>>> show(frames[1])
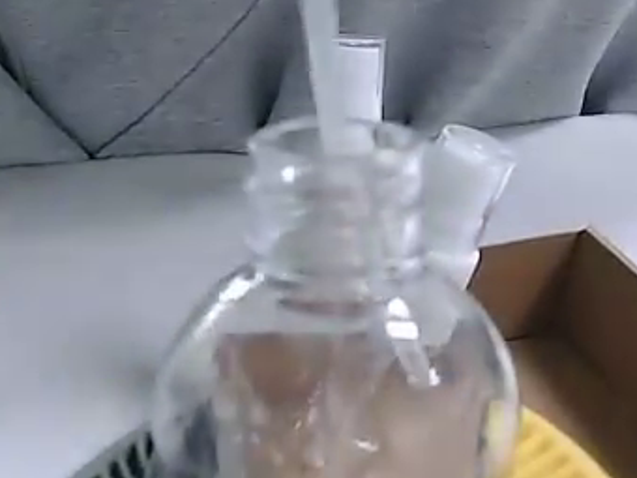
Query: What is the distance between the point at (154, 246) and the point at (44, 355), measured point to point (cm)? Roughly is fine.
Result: 9
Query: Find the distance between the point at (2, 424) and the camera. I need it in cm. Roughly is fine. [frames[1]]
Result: 33
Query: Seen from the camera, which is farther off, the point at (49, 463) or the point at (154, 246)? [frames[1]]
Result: point at (154, 246)
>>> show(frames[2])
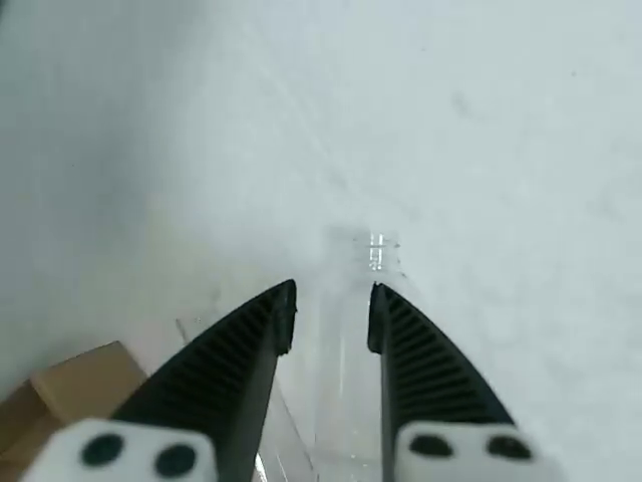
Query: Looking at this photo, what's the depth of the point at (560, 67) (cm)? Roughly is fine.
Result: 18
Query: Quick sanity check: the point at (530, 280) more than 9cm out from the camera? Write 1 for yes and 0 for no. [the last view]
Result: 1
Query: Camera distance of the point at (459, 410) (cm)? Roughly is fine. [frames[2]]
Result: 8
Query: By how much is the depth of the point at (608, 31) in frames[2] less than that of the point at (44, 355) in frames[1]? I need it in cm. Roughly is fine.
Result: 19
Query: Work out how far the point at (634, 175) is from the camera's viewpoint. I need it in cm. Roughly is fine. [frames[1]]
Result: 48
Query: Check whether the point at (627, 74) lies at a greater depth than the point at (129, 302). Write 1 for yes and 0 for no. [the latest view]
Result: 0
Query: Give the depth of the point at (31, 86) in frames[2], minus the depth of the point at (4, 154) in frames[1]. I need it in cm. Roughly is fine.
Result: -23
